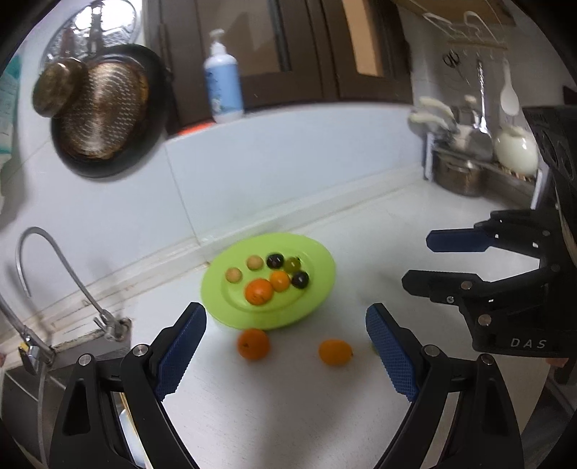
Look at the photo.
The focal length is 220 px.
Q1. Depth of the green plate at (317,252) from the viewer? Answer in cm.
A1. 37.4

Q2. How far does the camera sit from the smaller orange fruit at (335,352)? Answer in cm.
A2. 21.4

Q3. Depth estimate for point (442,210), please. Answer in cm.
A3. 45.9

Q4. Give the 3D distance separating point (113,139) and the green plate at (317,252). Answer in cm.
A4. 37.7

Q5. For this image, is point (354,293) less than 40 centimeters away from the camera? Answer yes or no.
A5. Yes

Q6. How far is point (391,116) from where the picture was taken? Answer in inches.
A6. 18.5

